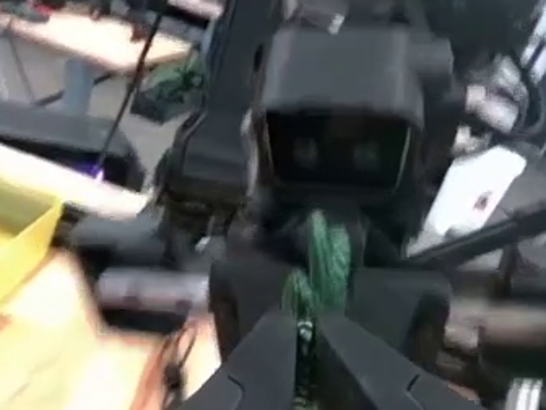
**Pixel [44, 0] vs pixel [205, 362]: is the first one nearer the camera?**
No

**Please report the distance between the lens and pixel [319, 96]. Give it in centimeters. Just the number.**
15.2

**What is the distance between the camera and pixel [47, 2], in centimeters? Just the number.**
197.4

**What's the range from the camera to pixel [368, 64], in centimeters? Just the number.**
15.8

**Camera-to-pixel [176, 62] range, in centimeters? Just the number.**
207.4

